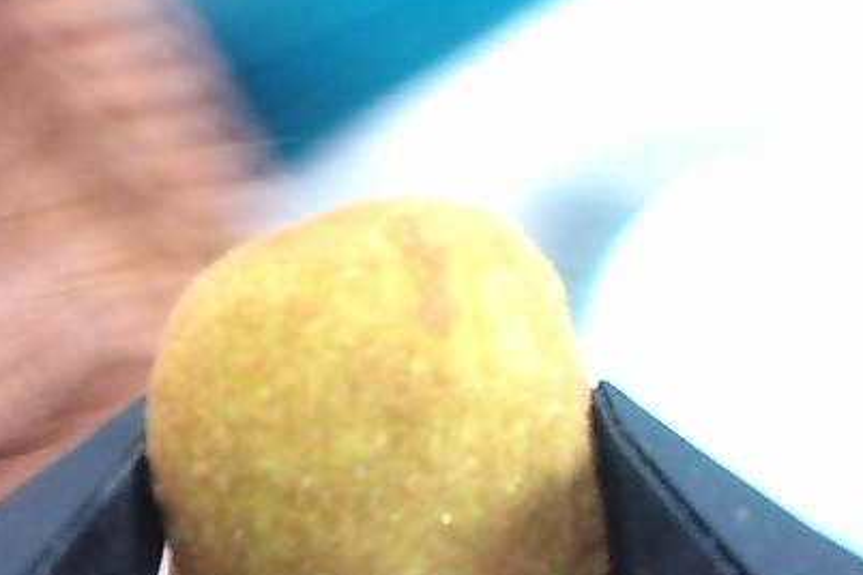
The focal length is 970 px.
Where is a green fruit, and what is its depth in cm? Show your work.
Pixel: (376, 483)
Edges: (155, 475), (591, 435)
Apparent size = sqrt((591 - 155)^2 + (475 - 435)^2) = 438 px
Real size ≈ 4.7 cm
Distance from the camera = focal length * real size / apparent size = 970 * 4.7 / 438 = 10.4 cm
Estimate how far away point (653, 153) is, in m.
0.306
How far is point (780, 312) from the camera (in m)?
0.305
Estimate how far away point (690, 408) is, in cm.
29.3
